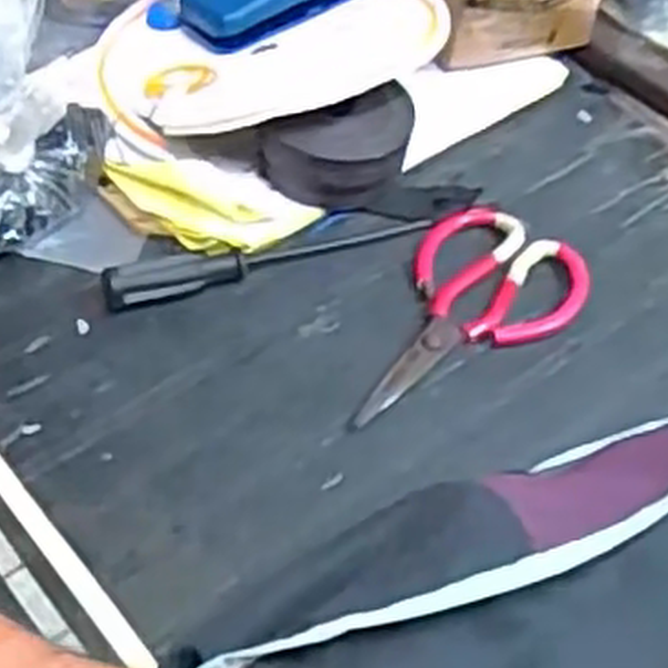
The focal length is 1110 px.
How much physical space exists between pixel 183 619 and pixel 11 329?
0.709 feet

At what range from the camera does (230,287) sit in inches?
26.54

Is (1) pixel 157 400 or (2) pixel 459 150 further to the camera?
(2) pixel 459 150

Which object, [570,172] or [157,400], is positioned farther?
[570,172]

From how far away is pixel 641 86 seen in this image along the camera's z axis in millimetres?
839

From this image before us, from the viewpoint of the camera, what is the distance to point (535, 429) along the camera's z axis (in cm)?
64.0

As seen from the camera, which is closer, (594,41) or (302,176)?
(302,176)

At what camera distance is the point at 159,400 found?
0.624 meters

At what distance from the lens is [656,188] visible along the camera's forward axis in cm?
78.8

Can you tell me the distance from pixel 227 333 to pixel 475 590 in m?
0.241

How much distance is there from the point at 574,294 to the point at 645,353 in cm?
5.3

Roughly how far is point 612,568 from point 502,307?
20.5 cm

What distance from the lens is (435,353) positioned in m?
0.664

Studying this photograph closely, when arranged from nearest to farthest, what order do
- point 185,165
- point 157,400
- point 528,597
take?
point 528,597
point 157,400
point 185,165

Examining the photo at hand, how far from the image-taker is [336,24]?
31.20 inches

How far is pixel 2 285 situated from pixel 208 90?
0.636 feet

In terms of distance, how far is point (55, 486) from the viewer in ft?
1.925

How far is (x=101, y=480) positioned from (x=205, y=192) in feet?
0.690

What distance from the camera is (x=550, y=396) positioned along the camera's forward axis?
659mm

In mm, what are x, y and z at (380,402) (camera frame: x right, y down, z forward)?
(25, 39, 635)

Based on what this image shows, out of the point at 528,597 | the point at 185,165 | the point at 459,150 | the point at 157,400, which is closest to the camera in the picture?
the point at 528,597

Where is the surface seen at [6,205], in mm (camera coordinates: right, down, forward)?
(-201, -79, 664)

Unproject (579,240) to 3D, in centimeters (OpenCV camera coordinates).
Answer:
(15.6, -6.0, 74.1)
